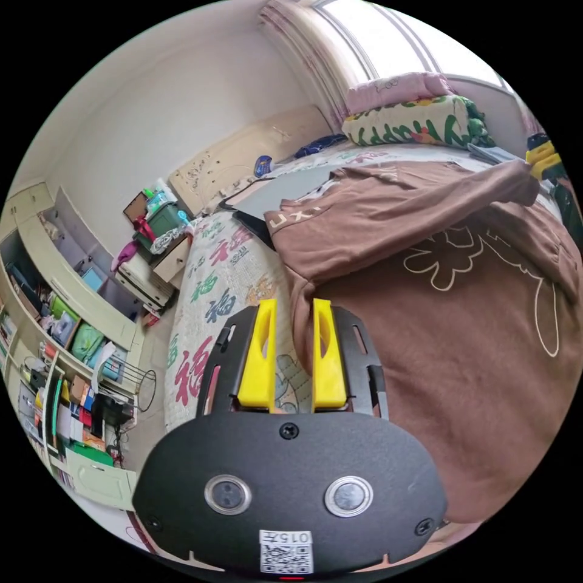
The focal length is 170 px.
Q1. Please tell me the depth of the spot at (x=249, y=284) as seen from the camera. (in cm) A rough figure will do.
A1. approximately 33cm

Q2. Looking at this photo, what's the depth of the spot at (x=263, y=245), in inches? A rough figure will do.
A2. approximately 16in

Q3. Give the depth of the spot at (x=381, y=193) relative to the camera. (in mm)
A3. approximately 299mm

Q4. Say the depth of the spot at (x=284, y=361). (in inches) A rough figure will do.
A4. approximately 8in

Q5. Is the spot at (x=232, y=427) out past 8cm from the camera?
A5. no

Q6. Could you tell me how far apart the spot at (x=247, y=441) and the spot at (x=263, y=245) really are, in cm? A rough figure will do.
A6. approximately 40cm

